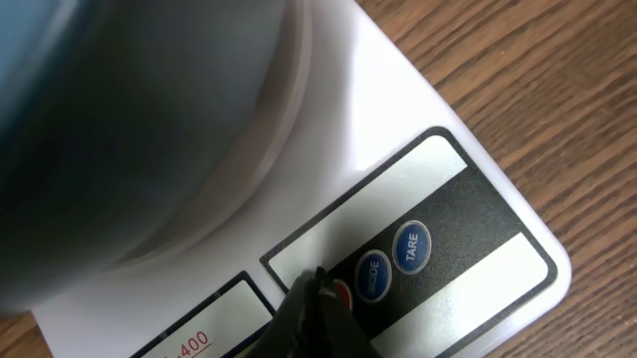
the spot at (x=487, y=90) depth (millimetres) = 114
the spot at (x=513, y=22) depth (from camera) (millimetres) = 114
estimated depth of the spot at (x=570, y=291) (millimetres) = 103
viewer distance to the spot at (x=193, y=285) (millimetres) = 102
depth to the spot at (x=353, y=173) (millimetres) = 97
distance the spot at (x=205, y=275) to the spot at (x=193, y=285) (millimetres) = 5
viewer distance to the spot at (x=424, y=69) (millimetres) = 118
